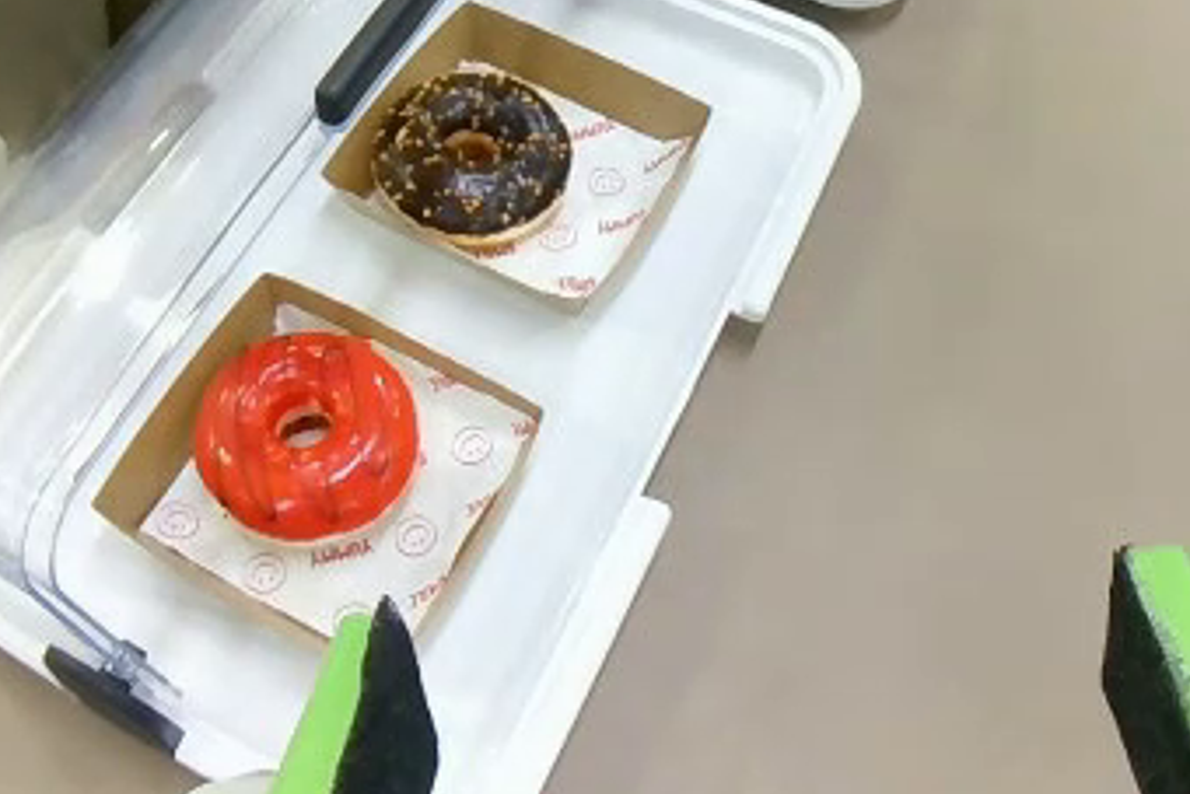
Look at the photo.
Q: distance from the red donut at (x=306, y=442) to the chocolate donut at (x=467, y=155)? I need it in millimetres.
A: 158 millimetres
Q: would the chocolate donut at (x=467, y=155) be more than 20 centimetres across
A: No
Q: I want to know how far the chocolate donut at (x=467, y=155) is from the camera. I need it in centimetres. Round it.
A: 58 centimetres
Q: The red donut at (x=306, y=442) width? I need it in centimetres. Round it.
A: 9 centimetres
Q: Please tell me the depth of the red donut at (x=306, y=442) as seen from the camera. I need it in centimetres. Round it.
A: 50 centimetres
